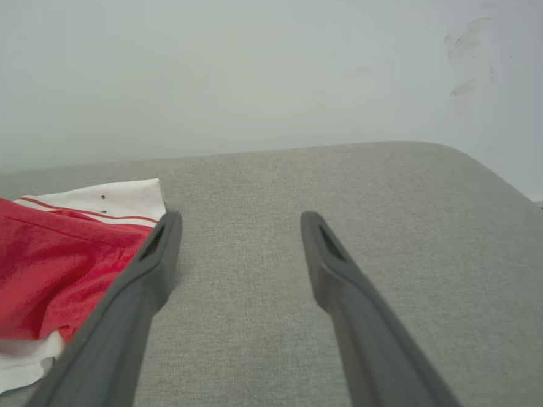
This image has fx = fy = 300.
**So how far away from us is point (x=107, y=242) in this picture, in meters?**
roughly 0.219 meters

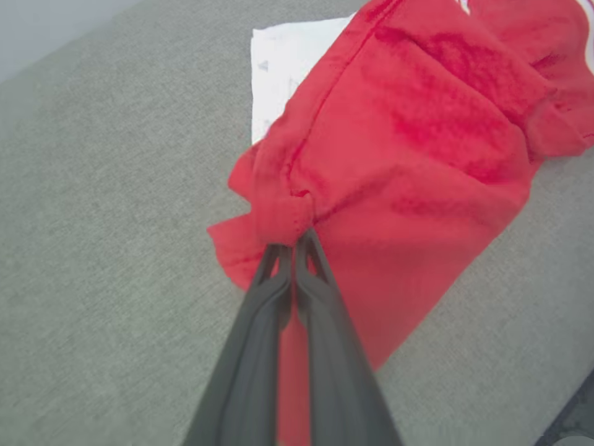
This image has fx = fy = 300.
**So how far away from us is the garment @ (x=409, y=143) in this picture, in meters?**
roughly 0.176 meters

